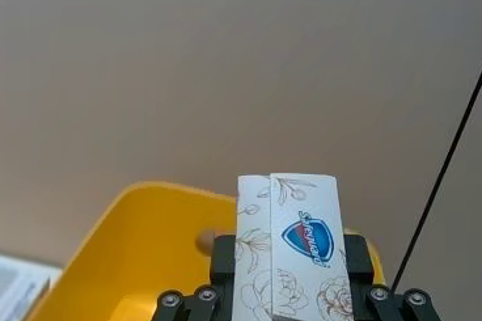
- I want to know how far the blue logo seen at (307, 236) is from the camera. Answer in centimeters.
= 16
